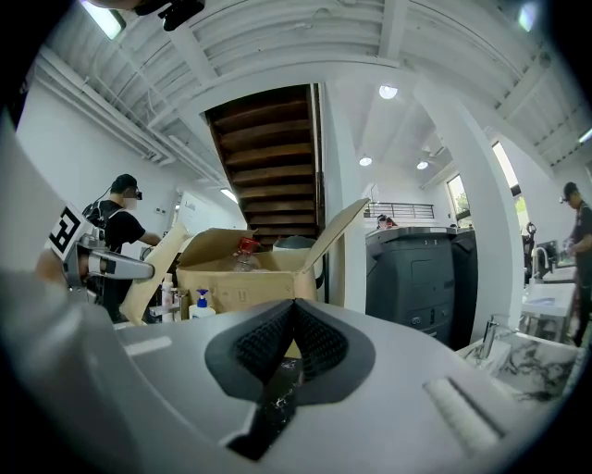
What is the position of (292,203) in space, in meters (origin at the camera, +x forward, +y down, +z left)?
(2.111, -0.459, 0.067)

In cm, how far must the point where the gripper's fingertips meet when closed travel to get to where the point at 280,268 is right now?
83.1

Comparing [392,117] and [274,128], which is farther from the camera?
[392,117]

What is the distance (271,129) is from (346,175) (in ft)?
4.133

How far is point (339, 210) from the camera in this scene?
2.416 feet

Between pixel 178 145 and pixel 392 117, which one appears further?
pixel 392 117

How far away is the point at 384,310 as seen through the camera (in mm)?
631

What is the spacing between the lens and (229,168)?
175.8cm

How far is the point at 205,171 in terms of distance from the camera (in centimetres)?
217.2

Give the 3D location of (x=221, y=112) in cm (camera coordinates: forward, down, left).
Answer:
(127.2, -148.1, 92.7)

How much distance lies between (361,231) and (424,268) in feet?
1.401

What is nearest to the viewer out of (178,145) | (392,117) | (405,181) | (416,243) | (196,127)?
(416,243)

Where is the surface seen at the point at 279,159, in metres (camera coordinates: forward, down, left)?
(1.643, -0.929, 0.219)

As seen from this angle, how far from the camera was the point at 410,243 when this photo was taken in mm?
611

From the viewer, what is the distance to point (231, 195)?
2.978 metres

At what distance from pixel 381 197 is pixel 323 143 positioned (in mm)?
5079

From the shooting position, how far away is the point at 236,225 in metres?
3.986

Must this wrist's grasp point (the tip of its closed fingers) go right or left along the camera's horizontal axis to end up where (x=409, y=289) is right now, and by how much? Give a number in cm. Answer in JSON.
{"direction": "right", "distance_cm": 57.4}

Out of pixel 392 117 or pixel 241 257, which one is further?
pixel 392 117

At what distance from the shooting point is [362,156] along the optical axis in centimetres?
506.5

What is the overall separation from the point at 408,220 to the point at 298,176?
6.026 metres

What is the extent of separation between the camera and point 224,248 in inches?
28.24

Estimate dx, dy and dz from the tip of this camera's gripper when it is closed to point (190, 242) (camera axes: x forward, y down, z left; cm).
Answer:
(33.3, -2.0, 38.5)

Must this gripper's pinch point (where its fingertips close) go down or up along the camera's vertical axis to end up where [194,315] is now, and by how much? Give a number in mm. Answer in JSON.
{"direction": "down", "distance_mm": 192}

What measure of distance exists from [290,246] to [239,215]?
333.2 centimetres

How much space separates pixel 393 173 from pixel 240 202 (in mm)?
6712

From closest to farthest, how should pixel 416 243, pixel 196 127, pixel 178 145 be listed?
1. pixel 416 243
2. pixel 196 127
3. pixel 178 145
